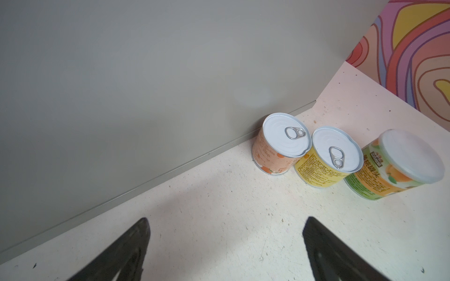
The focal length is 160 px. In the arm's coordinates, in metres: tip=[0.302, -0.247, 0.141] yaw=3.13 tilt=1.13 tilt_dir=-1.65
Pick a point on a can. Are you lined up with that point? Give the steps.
Can: pixel (282, 143)
Where the gripper would land if lowered vertically: (210, 249)
Offset right in the image ≈ 0.093 m
Offset up in the image ≈ 0.113 m
Image right, in the arm's axes = (cos(yaw), sin(yaw)) = (cos(3.13), sin(3.13)) = (-1.000, 0.012)
Image up, in the arm's axes = (-sin(yaw), cos(yaw)) = (-0.012, -1.000)
Move = offset right * image right + offset up * image up = 0.093 * (-1.000, 0.012) + 0.113 * (-0.012, -1.000) = (-0.094, -0.112) m
Target = tip + move = (0.302, -0.247) + (-0.094, -0.112) = (0.208, -0.359) m
Distance to move = sqrt((-0.094)^2 + (-0.112)^2) = 0.146 m
Lined up (within 0.02 m)? 0.146 >= 0.02, so no
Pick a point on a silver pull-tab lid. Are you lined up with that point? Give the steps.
Silver pull-tab lid: pixel (338, 160)
Where the gripper would land if lowered vertically: (210, 249)
Offset right in the image ≈ 0.172 m
Offset up in the image ≈ 0.093 m
Image right, in the arm's axes = (cos(yaw), sin(yaw)) = (cos(3.13), sin(3.13)) = (-1.000, 0.012)
Image up, in the arm's axes = (-sin(yaw), cos(yaw)) = (-0.012, -1.000)
Move = offset right * image right + offset up * image up = 0.172 * (-1.000, 0.012) + 0.093 * (-0.012, -1.000) = (-0.173, -0.091) m
Target = tip + move = (0.302, -0.247) + (-0.173, -0.091) = (0.129, -0.338) m
Distance to move = sqrt((-0.173)^2 + (-0.091)^2) = 0.195 m
Lined up (within 0.02 m)? 0.195 >= 0.02, so no
